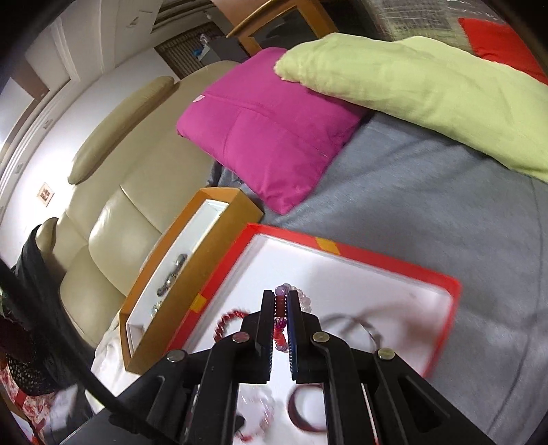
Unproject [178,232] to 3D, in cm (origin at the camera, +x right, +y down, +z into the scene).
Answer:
(-21.8, -1.9, 42.8)

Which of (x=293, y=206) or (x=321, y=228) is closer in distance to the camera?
(x=321, y=228)

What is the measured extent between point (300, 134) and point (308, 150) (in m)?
0.030

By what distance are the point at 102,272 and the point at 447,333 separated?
28.71 inches

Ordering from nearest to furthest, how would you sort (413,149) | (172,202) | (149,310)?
(413,149)
(149,310)
(172,202)

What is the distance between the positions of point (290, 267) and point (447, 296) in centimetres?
16.7

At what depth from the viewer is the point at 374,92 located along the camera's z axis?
0.208m

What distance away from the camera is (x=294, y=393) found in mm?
148

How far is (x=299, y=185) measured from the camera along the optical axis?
12.05 inches

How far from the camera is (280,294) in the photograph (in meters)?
0.130

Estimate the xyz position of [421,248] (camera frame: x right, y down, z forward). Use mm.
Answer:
(139, 7, 170)

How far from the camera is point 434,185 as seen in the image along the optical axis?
0.634 ft

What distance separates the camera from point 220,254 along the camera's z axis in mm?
307

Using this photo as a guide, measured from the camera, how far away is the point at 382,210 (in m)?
0.220

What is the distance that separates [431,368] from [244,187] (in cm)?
37.4

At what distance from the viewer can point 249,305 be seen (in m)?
0.242

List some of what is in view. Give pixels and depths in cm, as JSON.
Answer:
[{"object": "grey blanket", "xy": [445, 219], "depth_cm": 16.7}]

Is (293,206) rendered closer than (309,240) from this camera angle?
No
